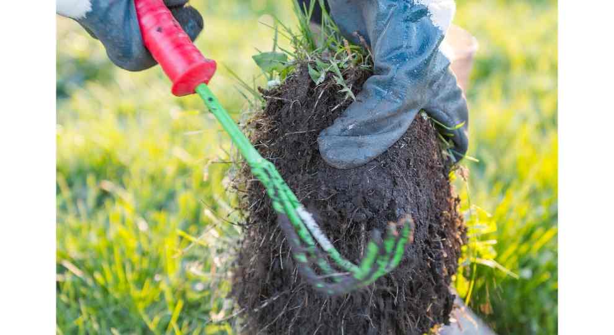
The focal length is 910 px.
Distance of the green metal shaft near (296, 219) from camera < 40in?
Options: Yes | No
Yes
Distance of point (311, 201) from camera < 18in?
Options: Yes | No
No
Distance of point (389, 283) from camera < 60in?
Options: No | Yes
Yes
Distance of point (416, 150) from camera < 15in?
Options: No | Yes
No
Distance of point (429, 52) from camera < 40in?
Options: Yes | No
Yes
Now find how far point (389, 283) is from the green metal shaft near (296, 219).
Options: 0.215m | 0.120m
0.120m
